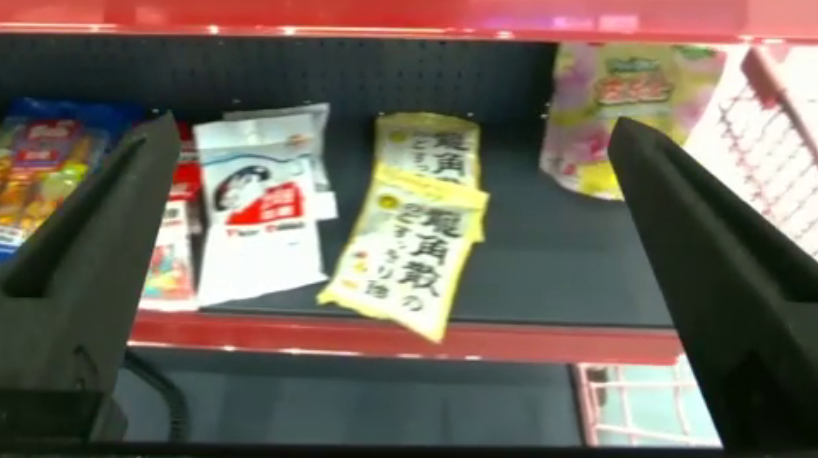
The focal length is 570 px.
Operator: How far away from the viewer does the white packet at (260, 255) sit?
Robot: Approx. 24 in
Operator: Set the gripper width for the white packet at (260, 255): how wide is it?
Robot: Approx. 4 in
